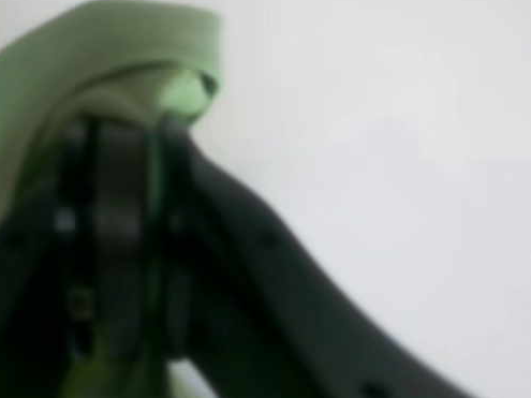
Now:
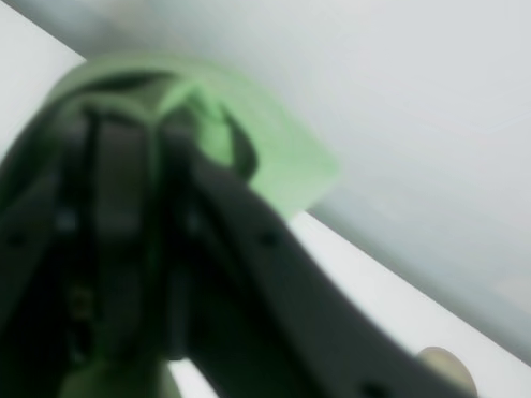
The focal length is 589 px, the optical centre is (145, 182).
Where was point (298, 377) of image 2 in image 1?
on the gripper
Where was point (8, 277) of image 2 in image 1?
on the gripper
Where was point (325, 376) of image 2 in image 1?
on the gripper
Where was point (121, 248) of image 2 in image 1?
on the gripper
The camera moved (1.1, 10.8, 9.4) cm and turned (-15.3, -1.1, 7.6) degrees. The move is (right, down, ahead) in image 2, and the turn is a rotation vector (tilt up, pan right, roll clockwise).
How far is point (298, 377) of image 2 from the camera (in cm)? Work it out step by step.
In image 1: it moves with the camera, so can't triangulate
Depth by eye ≈ 6.3 cm
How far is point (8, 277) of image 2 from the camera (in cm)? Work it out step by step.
In image 1: it moves with the camera, so can't triangulate
Depth by eye ≈ 7.7 cm
